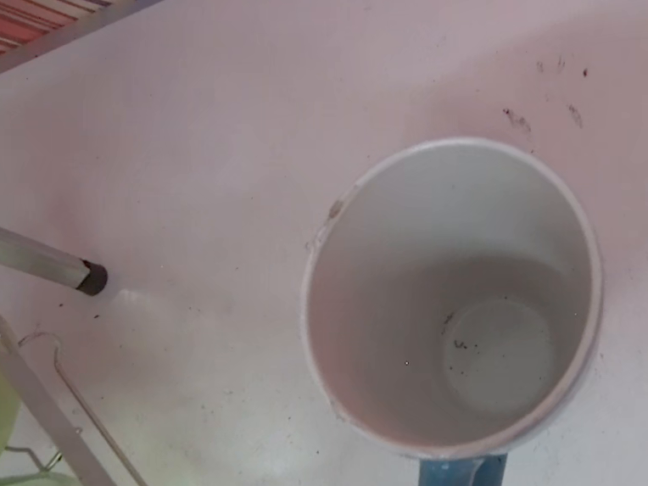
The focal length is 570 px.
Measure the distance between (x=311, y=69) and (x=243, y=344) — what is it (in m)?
0.143

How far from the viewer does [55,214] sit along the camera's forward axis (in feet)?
1.224

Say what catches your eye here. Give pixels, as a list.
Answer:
- blue mug (453, 296)

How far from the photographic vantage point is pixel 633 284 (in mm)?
216

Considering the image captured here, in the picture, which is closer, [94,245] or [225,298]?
[225,298]

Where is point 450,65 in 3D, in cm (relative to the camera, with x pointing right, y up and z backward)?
(6.6, 8.3, -29.1)

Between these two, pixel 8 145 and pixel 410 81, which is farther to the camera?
pixel 8 145

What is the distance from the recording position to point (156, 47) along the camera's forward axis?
15.07 inches

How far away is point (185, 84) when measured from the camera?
363 mm

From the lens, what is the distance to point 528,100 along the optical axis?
0.871 feet

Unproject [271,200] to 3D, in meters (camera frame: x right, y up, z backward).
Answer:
(-0.023, 0.019, -0.311)

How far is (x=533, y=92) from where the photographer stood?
0.873 ft

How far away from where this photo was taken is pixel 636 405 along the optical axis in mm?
201

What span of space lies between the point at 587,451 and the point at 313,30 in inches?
9.89

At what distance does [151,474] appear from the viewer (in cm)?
28.9

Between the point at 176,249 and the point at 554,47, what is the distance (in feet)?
0.708

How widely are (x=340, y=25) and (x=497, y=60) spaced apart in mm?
93

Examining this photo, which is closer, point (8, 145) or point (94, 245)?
point (94, 245)
